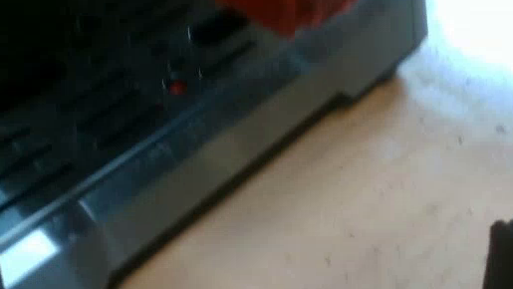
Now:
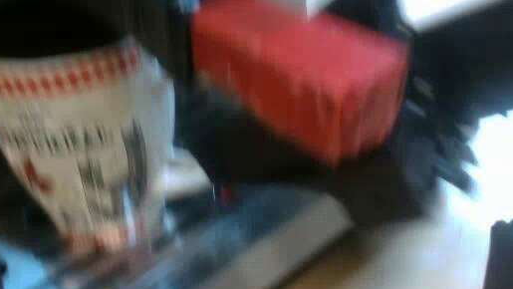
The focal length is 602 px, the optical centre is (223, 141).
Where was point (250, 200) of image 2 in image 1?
[208, 90]
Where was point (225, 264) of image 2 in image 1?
[182, 158]
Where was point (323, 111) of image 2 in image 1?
out of view
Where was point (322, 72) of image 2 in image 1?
out of view
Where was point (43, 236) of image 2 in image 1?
out of view
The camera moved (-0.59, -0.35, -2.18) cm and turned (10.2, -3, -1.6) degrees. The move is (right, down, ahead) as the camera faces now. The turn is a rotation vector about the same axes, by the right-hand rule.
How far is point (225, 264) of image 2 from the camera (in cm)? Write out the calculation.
Match in image 1: (182, 158)
Lens distortion: small
Corrected for the turn = (182, 158) rotated by (-10.2, 3, 1.6) degrees = (211, 266)
Parallax in x = 211 - 225 = -14 px
Pixels from centre = 211 - 223 = -12 px
Depth = (focal length × move right - pixels from centre × move ahead) / parallax = (602 × (-0.59) - (-12) × (-2.18)) / (-14) = (-355.18 - 26.16) / (-14) = -381.34 / (-14) = 27.2 cm
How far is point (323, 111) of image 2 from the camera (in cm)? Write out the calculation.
Match in image 1: out of view, so can't triangulate
Estimated depth ≈ 11.6 cm
